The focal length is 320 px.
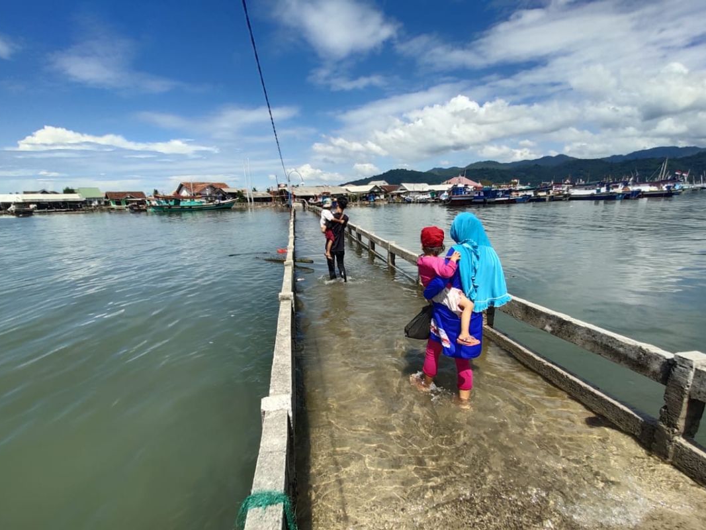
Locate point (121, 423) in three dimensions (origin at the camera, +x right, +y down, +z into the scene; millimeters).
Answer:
(-3049, 2087, 4139)

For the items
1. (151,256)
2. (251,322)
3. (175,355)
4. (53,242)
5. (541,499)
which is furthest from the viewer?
(53,242)

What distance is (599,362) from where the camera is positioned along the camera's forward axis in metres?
5.61

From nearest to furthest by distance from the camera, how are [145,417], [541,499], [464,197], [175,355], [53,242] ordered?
[541,499] < [145,417] < [175,355] < [53,242] < [464,197]

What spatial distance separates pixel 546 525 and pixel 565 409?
5.07 feet

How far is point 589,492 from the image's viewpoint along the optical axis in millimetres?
2492

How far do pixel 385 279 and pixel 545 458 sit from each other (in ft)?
22.3

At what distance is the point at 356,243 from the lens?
55.9 ft

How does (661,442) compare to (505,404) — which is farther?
(505,404)

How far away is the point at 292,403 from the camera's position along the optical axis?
324 cm

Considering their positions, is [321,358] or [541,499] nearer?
[541,499]

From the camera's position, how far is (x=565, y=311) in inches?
319

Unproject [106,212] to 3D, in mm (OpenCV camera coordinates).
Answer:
(-55983, -11852, 71264)

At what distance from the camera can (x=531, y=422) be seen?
3.29 m

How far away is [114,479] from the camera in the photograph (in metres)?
3.32

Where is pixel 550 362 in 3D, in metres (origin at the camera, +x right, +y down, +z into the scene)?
(2.47, 1.22, 4.09)

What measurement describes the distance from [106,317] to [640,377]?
36.0 feet

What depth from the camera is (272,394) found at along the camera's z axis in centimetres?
302

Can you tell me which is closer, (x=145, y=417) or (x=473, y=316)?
(x=473, y=316)

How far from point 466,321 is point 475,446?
1.14m

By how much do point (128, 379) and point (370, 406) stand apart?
13.6ft

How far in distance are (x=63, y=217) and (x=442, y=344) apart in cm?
7998

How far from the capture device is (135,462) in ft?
11.6
